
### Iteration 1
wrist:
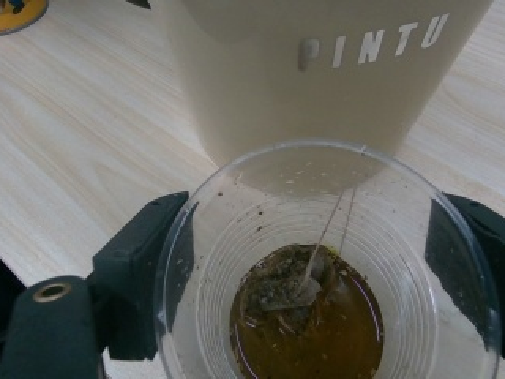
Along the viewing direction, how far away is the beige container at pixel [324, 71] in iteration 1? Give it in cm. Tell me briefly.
Somewhere near 10.9 cm.

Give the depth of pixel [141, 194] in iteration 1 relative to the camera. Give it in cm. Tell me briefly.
Pixel [141, 194] in iteration 1 sits about 19.4 cm away.


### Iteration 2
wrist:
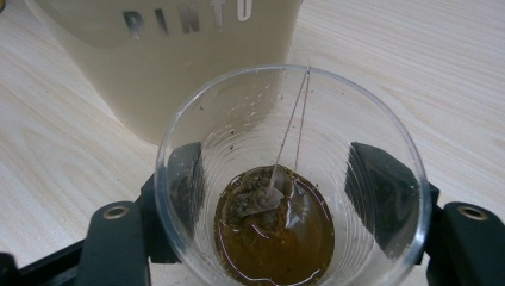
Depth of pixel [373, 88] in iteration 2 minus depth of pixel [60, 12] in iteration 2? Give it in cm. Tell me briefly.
It's 12.3 cm farther away.


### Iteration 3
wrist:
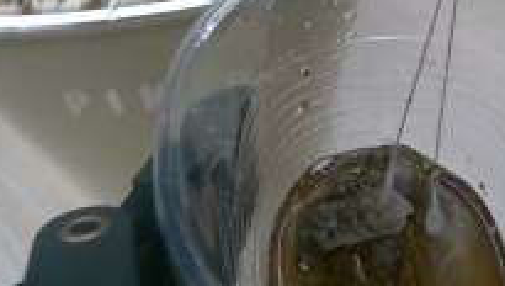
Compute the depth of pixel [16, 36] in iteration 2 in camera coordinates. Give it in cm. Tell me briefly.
Its depth is about 23.9 cm.


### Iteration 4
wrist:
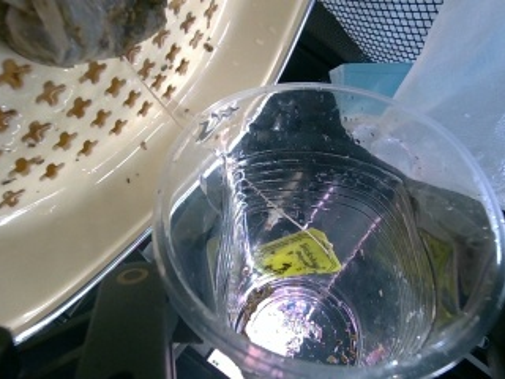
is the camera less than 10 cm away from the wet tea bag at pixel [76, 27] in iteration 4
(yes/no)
Yes

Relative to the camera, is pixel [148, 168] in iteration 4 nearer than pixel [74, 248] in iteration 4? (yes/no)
No

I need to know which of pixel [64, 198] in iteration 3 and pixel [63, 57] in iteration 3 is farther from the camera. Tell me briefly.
Pixel [64, 198] in iteration 3 is the more distant one.

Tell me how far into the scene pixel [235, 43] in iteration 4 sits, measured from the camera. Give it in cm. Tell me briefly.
The depth is 13.6 cm.

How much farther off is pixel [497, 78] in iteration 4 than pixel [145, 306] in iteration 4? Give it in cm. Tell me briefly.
Looks like 4.4 cm.

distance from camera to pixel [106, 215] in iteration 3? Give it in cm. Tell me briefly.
Estimated at 7.6 cm.

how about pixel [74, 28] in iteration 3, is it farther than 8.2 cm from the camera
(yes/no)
Yes

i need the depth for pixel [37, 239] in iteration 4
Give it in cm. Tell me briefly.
10.7 cm from the camera.

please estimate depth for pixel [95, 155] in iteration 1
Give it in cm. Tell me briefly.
It's about 21.0 cm away.

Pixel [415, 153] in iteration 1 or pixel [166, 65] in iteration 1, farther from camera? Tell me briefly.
My answer is pixel [166, 65] in iteration 1.

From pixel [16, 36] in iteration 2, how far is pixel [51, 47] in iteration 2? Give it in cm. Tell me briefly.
Around 4.0 cm, point to point.

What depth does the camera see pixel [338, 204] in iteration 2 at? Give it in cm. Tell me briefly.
Looks like 12.6 cm.

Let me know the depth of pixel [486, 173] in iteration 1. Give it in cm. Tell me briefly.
About 18.6 cm.

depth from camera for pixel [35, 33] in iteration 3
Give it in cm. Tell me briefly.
12.4 cm or so.

